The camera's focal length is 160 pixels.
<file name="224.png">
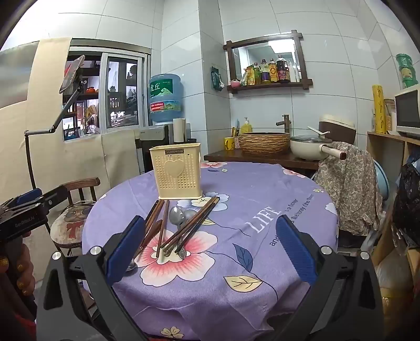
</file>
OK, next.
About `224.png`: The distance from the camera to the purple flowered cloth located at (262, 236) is 27.4 cm.
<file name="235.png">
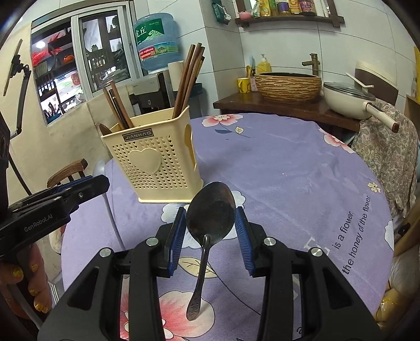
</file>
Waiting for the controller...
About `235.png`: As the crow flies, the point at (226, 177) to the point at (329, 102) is 63.6 cm.
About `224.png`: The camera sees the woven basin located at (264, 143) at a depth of 96.6 cm.
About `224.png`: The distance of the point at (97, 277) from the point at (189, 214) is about 33.3 cm.
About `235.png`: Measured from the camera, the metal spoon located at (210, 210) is 11.4 cm away.
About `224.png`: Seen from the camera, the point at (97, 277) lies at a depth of 4.4 cm.
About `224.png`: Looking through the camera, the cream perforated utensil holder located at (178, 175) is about 45.0 cm away.
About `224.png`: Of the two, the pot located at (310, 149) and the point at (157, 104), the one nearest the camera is the pot located at (310, 149).
